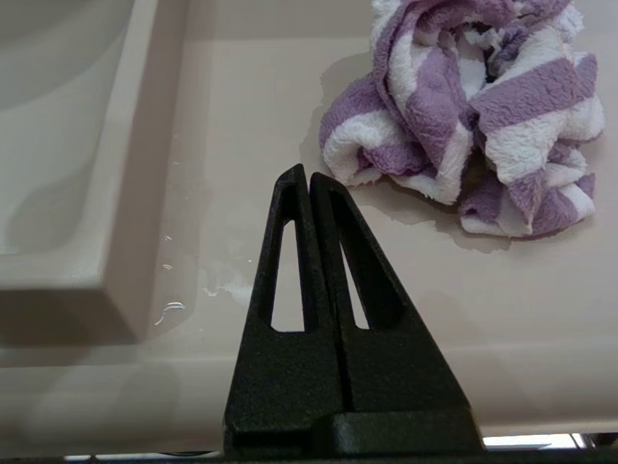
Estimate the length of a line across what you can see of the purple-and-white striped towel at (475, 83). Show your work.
Physical size: about 13.4 cm
Edge pixels: (371, 43), (600, 132)
Apparent size = sqrt((600 - 371)^2 + (132 - 43)^2) = 246 px
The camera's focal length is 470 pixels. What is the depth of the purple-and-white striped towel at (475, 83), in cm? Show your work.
Distance from the camera = focal length * physical size / apparent size = 470 * 13.4 / 246 = 25.6 cm
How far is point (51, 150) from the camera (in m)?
0.33
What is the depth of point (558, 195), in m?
0.23
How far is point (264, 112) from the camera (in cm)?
30.4
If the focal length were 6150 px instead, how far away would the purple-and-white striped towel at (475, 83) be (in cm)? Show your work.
Distance from the camera = focal length * physical size / apparent size = 6150 * 13.4 / 246 = 335.0 cm
